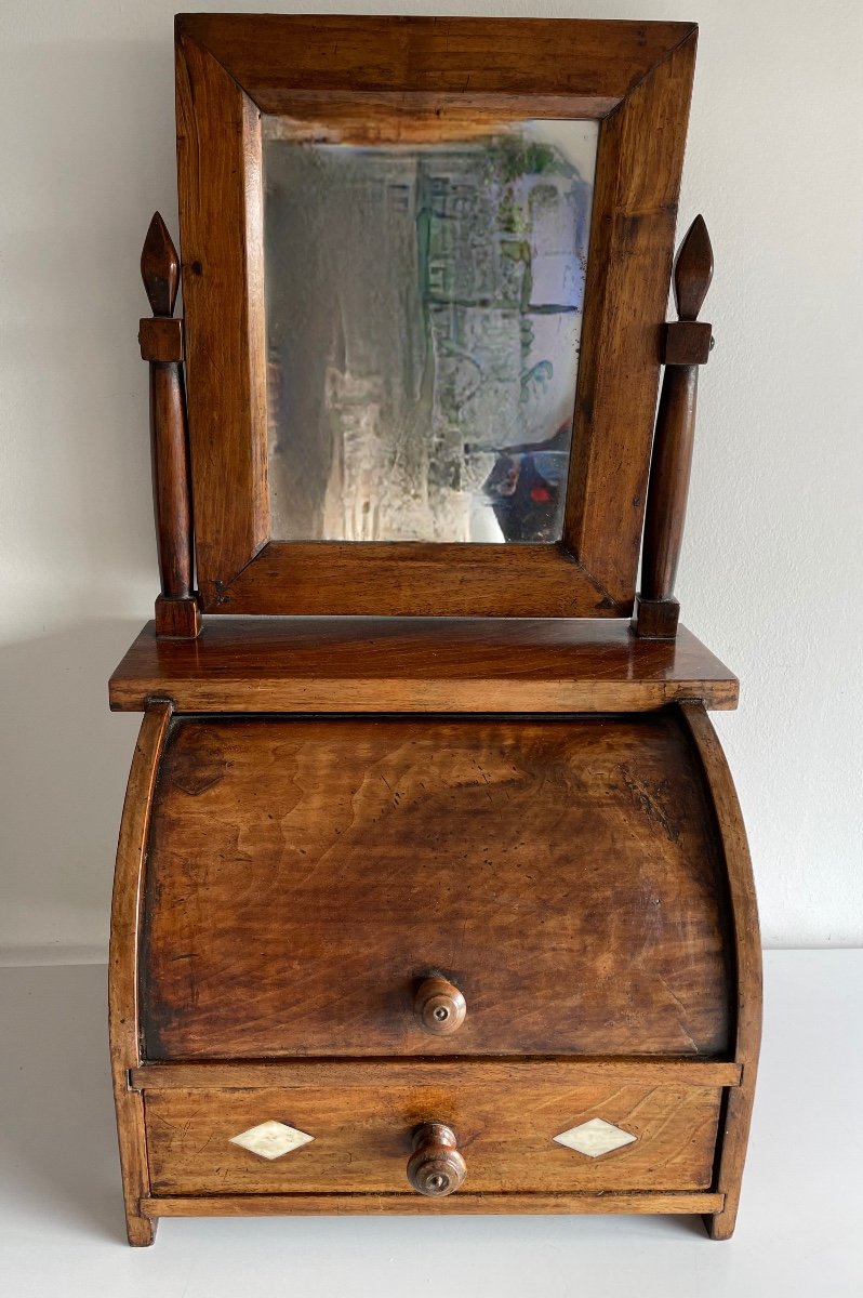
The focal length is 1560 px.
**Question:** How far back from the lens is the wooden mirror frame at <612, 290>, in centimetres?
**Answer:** 82

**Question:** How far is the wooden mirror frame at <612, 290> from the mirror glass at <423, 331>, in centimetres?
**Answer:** 10

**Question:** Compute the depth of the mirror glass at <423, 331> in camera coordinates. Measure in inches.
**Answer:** 33

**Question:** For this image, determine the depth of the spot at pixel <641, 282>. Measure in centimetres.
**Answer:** 82

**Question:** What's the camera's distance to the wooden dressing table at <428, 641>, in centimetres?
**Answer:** 85

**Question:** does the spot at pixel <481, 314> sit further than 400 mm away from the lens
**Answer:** Yes.

